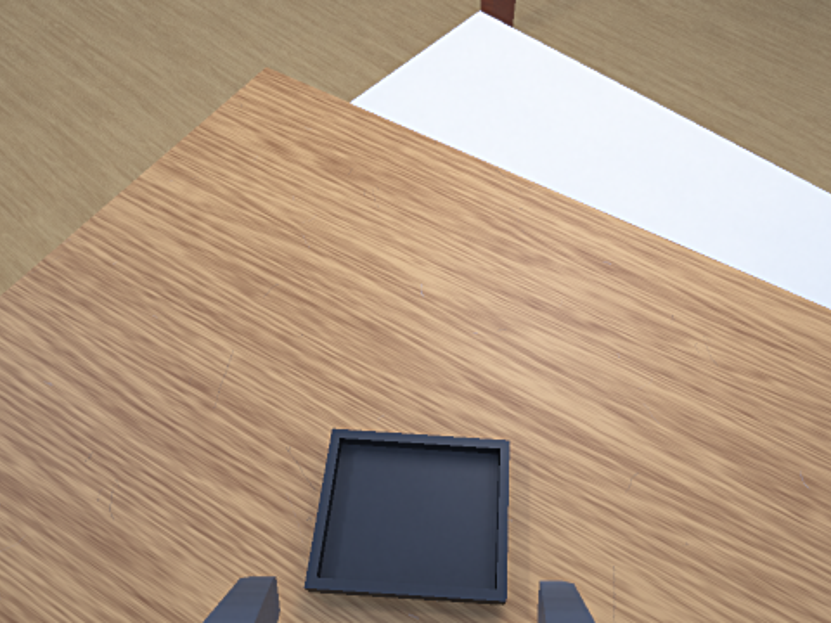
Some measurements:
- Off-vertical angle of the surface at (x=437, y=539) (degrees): 90
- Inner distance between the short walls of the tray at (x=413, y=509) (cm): 7
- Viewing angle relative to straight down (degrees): 32
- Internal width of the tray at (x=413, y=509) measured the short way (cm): 6
